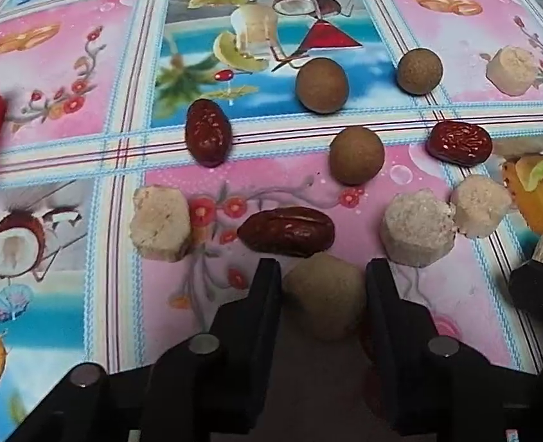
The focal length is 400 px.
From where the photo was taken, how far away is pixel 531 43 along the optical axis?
0.207 meters

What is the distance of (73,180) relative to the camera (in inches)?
5.99

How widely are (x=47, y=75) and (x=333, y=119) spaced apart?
0.158 metres

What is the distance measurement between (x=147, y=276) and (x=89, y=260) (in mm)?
25

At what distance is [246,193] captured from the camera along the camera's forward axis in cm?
15.0

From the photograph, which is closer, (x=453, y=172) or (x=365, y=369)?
(x=365, y=369)

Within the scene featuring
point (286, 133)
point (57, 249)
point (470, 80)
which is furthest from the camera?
point (470, 80)

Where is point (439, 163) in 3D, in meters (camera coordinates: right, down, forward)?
(0.072, -0.024, 0.157)

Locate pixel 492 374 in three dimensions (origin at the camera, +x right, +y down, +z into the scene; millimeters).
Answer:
(43, 32, 66)

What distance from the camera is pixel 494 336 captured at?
120 millimetres

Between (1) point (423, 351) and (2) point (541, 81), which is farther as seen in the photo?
(2) point (541, 81)

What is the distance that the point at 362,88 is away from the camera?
17.8cm

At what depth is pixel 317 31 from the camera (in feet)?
0.655

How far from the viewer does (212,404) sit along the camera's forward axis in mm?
70

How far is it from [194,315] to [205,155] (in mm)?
60

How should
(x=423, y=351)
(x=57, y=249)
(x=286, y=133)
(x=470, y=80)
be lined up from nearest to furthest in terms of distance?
(x=423, y=351) → (x=57, y=249) → (x=286, y=133) → (x=470, y=80)

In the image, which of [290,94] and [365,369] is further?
[290,94]

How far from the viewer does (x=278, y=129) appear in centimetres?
16.5

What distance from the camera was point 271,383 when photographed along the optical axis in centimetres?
11.6

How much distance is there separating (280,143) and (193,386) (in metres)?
0.113

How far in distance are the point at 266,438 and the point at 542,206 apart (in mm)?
146

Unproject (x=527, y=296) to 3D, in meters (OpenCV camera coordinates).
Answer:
(0.086, 0.029, 0.113)

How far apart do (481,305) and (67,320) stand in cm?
14.8
